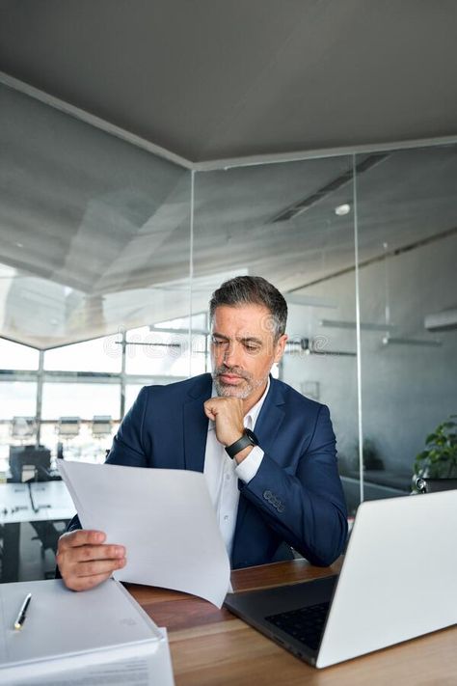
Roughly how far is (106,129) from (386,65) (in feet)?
6.45

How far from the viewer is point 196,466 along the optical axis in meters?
1.79

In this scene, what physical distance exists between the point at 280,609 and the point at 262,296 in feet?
3.58

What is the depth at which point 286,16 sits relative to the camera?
120 inches

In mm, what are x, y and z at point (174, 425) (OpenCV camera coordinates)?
(-173, 265, 1853)

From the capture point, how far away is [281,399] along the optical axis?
1952mm

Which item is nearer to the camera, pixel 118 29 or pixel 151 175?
pixel 118 29

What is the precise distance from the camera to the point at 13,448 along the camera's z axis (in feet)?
11.4

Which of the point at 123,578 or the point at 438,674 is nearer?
the point at 438,674

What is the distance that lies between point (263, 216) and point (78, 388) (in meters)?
1.96

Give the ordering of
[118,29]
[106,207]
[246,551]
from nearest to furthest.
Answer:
[246,551], [118,29], [106,207]

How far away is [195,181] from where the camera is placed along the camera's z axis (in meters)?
4.52

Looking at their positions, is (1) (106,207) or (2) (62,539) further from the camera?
(1) (106,207)

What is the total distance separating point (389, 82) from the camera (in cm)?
365

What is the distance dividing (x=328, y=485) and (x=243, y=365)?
1.60ft

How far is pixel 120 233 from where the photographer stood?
13.1ft

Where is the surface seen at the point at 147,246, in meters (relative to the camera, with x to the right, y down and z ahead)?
(-0.59, -0.69, 4.12)

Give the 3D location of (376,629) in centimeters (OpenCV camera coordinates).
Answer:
(23, 45, 90)

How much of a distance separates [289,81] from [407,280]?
1644 mm

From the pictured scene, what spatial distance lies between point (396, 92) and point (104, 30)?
1.88 m

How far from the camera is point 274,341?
6.65 feet

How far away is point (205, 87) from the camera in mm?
3723

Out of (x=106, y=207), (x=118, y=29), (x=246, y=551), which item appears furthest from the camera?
(x=106, y=207)
